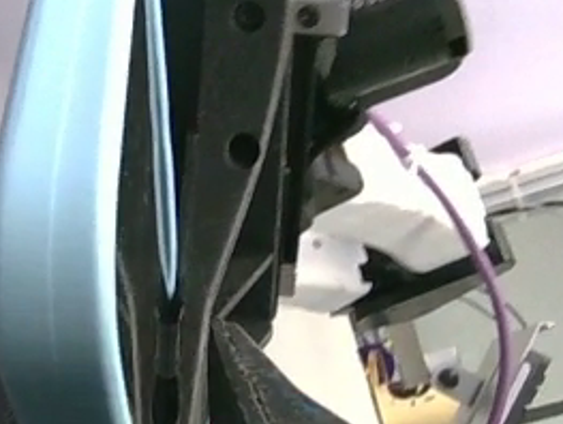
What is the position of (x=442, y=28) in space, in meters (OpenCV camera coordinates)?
(0.052, -0.061, 0.291)

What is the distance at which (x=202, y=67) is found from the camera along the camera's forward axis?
0.656 feet

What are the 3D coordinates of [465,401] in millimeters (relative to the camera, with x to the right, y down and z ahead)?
(195, 205, 939)

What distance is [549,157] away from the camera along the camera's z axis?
2.751 feet

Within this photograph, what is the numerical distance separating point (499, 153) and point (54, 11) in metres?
0.779

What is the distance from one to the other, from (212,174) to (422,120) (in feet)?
2.056

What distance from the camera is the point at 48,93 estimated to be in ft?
0.275

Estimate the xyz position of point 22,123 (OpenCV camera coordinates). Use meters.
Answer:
(-0.026, -0.009, 0.081)

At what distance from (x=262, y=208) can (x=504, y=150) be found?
0.652 meters

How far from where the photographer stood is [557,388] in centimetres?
310.0

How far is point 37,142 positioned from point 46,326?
1.8 cm

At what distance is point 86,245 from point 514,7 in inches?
28.20

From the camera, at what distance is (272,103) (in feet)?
0.660

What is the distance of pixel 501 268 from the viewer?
555 mm

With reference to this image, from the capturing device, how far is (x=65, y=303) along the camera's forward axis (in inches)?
3.00

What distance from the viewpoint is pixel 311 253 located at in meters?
0.541

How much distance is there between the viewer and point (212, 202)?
0.637ft
